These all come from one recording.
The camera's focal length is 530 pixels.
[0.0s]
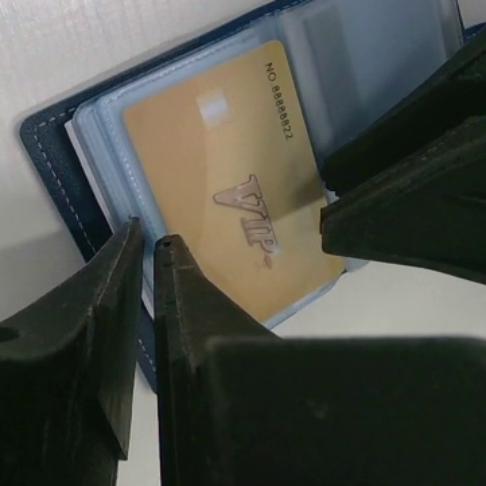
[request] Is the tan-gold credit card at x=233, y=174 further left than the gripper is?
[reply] No.
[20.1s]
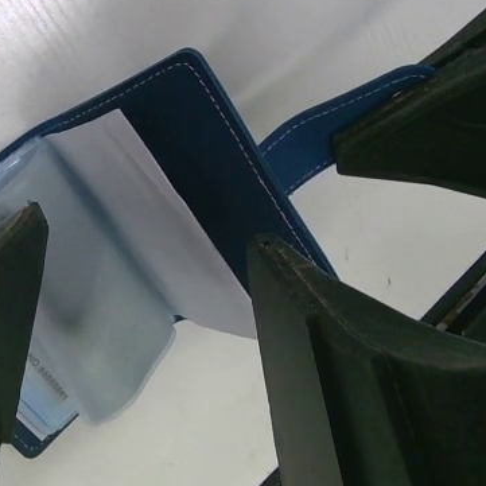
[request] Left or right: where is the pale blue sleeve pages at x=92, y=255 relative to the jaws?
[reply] Left.
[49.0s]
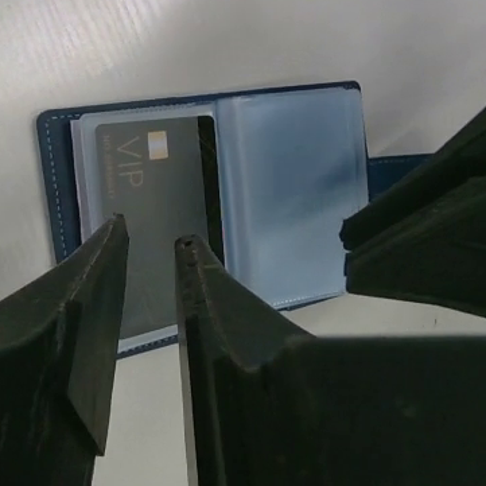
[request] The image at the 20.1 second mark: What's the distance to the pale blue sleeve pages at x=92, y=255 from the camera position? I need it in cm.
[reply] 19.2 centimetres.
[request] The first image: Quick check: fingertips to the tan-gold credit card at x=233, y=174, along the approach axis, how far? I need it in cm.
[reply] 2.3 centimetres.
